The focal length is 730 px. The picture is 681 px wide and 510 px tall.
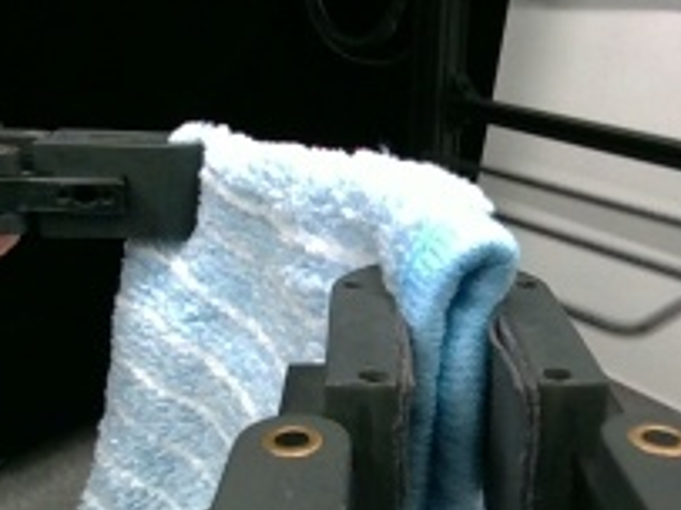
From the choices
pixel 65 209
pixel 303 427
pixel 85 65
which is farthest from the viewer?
pixel 85 65

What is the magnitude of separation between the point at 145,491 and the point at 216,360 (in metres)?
0.04

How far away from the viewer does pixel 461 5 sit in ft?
4.37

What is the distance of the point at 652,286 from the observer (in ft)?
4.84

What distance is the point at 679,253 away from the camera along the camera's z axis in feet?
4.64

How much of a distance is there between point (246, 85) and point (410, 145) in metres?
0.34

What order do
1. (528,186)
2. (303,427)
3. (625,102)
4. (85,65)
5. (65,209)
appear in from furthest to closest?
(528,186) → (625,102) → (85,65) → (65,209) → (303,427)

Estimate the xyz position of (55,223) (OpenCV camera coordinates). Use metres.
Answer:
(-0.069, -0.008, 0.180)

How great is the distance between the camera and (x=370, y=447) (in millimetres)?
66

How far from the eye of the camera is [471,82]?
1403 mm

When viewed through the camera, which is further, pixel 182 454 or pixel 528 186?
pixel 528 186

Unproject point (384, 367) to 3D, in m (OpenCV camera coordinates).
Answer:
(0.004, 0.010, 0.066)

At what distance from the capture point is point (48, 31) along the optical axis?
1138mm

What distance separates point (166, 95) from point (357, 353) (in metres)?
1.30

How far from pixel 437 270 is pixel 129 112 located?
1276 mm

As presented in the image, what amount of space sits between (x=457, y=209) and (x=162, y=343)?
12.3 cm

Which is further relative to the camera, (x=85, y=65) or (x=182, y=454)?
(x=85, y=65)

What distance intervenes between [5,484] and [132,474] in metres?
1.44

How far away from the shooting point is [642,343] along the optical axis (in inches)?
60.00

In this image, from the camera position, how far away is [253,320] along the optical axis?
16.9 centimetres

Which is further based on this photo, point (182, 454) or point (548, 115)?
point (548, 115)

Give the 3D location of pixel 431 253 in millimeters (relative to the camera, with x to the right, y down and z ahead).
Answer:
(10, 0, 77)

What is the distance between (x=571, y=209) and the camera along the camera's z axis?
5.232ft
